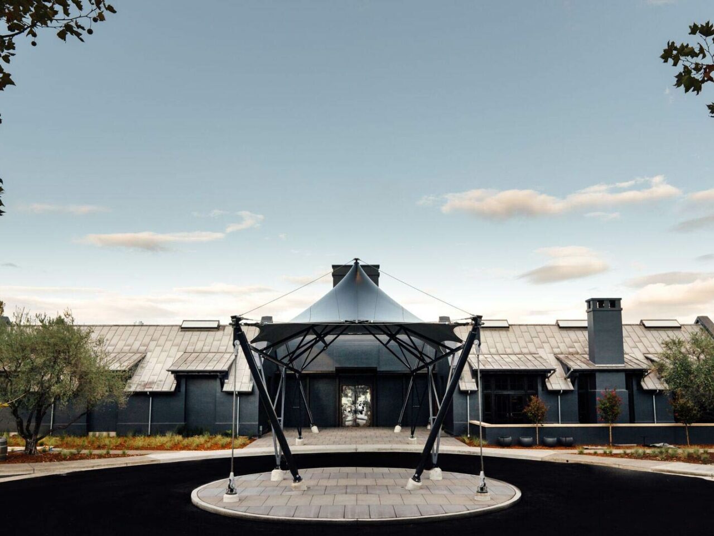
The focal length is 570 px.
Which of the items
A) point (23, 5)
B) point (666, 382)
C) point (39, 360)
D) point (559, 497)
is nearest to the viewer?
point (23, 5)

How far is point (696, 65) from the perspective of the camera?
24.1 feet

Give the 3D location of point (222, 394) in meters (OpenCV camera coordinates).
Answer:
(-7.32, 6.89, 31.34)

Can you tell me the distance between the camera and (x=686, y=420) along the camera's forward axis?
89.6 feet

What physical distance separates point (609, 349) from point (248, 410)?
803 inches

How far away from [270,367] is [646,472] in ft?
64.6

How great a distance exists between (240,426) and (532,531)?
2119 cm

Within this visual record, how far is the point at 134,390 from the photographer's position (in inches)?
1211

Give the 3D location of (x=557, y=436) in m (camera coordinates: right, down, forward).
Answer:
(9.69, 8.15, 27.77)

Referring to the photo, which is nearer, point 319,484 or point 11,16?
point 11,16

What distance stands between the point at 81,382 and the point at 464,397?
63.2 feet

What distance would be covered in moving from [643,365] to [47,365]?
3003 cm

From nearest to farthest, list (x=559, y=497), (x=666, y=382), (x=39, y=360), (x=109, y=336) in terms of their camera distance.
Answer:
(x=559, y=497)
(x=39, y=360)
(x=666, y=382)
(x=109, y=336)

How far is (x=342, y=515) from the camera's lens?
1380 cm

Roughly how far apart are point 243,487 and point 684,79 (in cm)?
1538

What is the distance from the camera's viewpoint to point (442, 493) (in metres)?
16.2

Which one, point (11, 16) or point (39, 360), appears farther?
point (39, 360)

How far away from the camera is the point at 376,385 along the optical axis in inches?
1404

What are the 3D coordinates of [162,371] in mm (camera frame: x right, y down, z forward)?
(-11014, 5831, 32562)

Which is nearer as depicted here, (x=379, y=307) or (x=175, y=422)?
(x=379, y=307)

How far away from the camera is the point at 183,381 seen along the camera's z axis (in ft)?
103

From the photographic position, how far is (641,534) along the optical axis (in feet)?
41.8

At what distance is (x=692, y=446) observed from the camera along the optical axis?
90.8 feet
